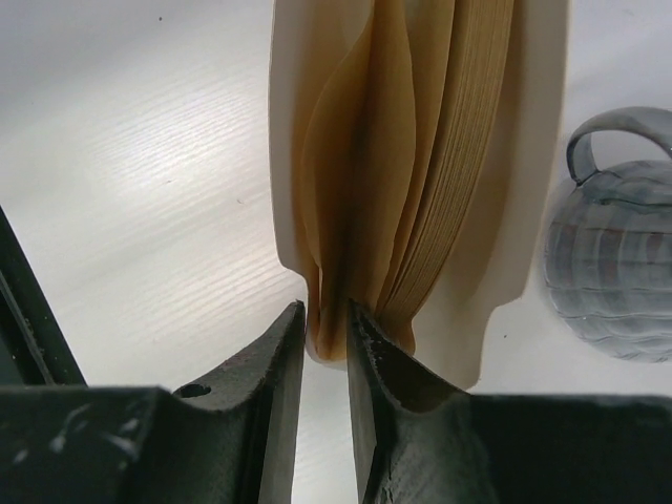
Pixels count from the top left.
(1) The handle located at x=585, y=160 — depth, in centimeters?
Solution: 21cm
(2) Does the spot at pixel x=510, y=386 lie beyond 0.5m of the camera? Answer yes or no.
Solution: no
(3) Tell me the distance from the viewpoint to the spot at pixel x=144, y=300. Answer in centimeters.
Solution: 24cm
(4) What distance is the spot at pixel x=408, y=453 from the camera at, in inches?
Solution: 2in
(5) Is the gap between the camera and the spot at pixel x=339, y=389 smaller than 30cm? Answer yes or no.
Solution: yes
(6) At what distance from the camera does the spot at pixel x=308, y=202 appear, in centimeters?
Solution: 14cm
